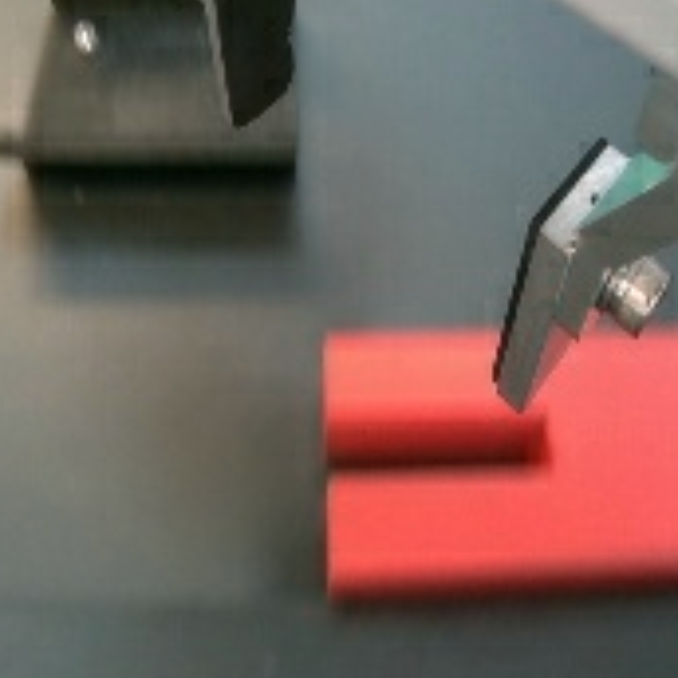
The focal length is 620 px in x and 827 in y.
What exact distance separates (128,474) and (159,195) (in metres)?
0.096

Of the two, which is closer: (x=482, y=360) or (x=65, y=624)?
(x=65, y=624)

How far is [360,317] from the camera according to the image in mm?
248

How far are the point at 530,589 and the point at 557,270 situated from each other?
107 mm

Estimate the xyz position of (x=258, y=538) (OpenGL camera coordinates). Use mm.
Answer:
(-28, -51, -212)

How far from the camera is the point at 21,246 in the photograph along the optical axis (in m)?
0.253

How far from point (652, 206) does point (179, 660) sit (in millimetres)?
148

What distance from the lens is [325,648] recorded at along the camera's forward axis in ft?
0.580

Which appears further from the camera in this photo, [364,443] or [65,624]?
[364,443]

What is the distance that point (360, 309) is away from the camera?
0.816 feet

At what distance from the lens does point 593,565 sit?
190mm

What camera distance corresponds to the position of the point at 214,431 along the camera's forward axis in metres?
0.226

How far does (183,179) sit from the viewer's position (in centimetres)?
27.0

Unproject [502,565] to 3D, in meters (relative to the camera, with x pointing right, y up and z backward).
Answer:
(0.050, -0.052, -0.188)

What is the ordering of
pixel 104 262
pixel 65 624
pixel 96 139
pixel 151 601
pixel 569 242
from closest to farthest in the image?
pixel 569 242, pixel 65 624, pixel 151 601, pixel 96 139, pixel 104 262

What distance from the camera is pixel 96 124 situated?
0.271 m

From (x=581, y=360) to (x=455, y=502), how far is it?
0.063 metres

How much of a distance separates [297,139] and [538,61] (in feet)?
0.430

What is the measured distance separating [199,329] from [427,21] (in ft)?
0.575

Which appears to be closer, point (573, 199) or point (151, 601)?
point (573, 199)

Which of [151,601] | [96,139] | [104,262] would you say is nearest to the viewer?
[151,601]

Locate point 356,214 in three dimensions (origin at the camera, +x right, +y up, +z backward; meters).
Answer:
(0.008, 0.041, -0.268)

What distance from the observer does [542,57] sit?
312mm
